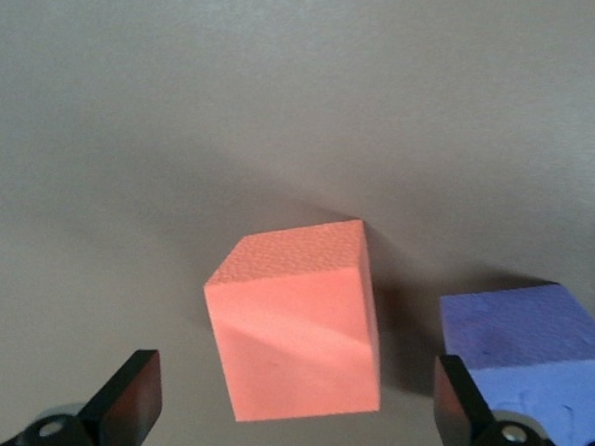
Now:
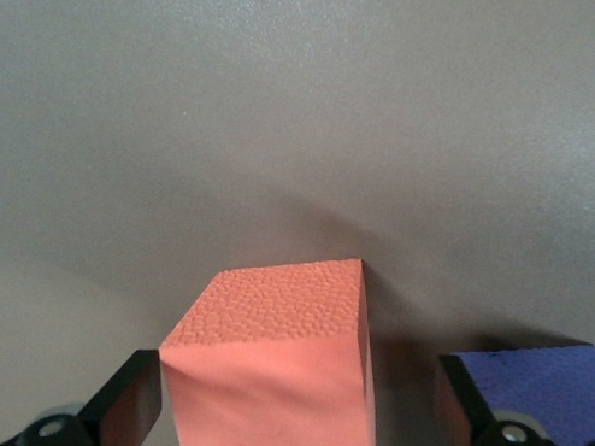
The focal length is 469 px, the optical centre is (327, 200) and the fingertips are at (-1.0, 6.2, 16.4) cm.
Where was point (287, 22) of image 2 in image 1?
[292, 25]
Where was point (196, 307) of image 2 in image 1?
[229, 260]
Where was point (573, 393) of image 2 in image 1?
[541, 321]
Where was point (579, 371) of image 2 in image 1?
[547, 304]
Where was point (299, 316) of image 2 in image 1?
[312, 259]
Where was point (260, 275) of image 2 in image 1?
[279, 235]
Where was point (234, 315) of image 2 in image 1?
[260, 262]
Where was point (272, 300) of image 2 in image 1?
[290, 251]
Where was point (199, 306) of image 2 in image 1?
[231, 259]
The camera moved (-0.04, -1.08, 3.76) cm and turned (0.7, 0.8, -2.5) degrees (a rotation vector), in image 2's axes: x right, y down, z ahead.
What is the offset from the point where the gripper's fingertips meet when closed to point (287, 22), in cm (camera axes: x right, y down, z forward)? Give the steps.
Match in image 1: (292, 25)
Lens distortion: small
Corrected for the turn = (292, 25) rotated by (-0.7, -0.8, 2.5) degrees = (293, 30)
Disparity in y = 30 - 22 = 8 px, too small to triangulate
Depth ~ 17.1 cm
Right of the camera = (x - centre x) * depth / focal length = (287 - 327) * 17.1 / 469 = -1.5 cm
Down from the camera = (y - centre y) * depth / focal length = (22 - 200) * 17.1 / 469 = -6.5 cm
From the fingertips = (right, down, depth) - fingertips = (-1.5, -6.5, 17.1) - (-1.0, 6.2, 16.4) = (-0.5, -12.7, 0.7) cm
Between the fingers? no
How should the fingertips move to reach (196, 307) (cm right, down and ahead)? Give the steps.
Match in image 1: (229, 260)
Lens distortion: small
Corrected for the turn = (229, 260) rotated by (-0.7, -0.8, 2.5) degrees = (219, 262)
Disparity in y = 262 - 307 = -45 px
Pixels from centre = 262 - 200 = 62 px
Depth = (focal length * move down - pixels from centre * move ahead) / disparity = (469 * (-1.08) - 62 * 3.76) / (-45) = (-506.52 - 233.12) / (-45) = -739.64 / (-45) = 16.4 cm
Right of the camera = (x - centre x) * depth / focal length = (196 - 327) * 16.4 / 469 = -4.6 cm
Down from the camera = (y - centre y) * depth / focal length = (307 - 200) * 16.4 / 469 = 3.7 cm
From the fingertips = (right, down, depth) - fingertips = (-4.6, 3.7, 16.4) - (-1.0, 6.2, 16.4) = (-3.6, -2.5, 0.0) cm
Between the fingers? no
